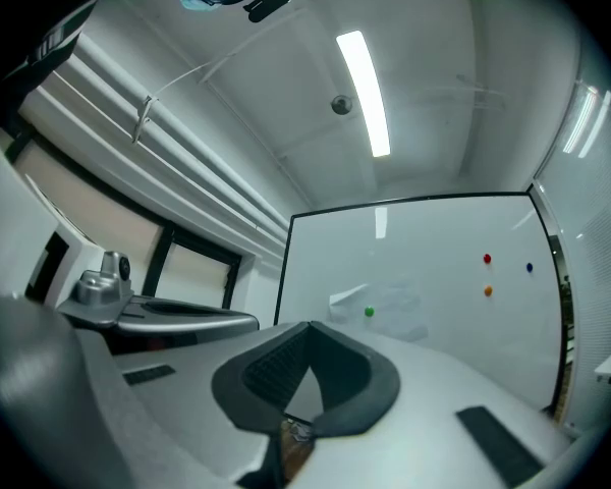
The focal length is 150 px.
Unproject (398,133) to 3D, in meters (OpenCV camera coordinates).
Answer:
(1.159, -1.397, 1.505)

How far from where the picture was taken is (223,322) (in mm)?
91

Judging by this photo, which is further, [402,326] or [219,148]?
[219,148]

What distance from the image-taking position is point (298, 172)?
7.619 feet

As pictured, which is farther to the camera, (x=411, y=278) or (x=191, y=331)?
(x=411, y=278)

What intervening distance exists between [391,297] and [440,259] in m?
0.214

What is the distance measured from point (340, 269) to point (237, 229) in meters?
1.391

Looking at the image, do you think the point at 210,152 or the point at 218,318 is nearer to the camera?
the point at 218,318

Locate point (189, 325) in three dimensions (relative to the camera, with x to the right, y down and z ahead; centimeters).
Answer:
(-6.6, 4.6, 7.0)

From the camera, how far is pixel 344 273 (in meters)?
0.546

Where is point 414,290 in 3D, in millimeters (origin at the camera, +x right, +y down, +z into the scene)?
(347, 147, 414)

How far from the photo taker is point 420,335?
353 millimetres

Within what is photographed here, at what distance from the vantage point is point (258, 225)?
5.015 ft

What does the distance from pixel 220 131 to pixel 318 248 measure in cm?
172.8

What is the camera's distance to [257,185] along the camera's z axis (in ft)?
5.967

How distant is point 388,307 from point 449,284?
21.4cm

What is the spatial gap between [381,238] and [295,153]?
1.997 metres

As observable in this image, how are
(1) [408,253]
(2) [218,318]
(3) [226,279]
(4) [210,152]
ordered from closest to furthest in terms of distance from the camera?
(2) [218,318], (1) [408,253], (4) [210,152], (3) [226,279]

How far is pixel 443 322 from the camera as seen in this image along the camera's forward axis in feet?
1.098

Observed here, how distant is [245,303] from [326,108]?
2.343 meters

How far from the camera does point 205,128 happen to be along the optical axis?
1187 mm

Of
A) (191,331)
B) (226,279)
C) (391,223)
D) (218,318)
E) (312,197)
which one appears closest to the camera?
(191,331)

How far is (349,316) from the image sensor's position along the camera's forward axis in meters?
0.472
